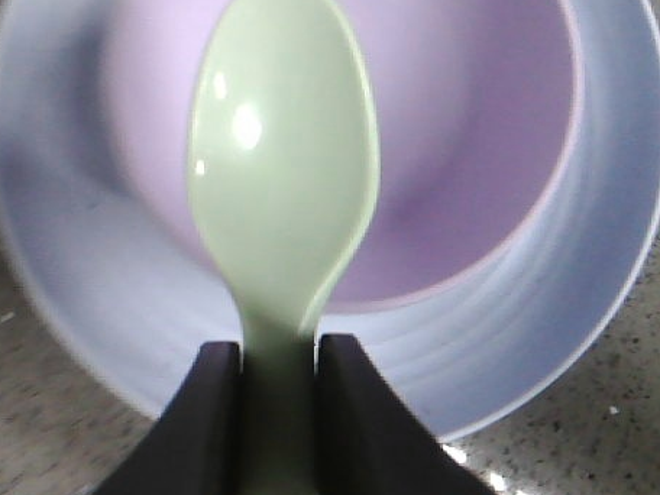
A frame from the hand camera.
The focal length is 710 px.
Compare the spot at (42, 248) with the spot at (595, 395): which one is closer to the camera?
spot at (42, 248)
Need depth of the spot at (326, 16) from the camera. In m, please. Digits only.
0.126
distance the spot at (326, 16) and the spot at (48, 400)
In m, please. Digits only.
0.170
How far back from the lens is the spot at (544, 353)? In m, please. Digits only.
0.231
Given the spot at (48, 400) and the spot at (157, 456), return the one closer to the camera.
spot at (157, 456)
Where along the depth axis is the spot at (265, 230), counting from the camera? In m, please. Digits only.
0.124
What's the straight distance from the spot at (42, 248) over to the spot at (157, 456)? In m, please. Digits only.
0.154
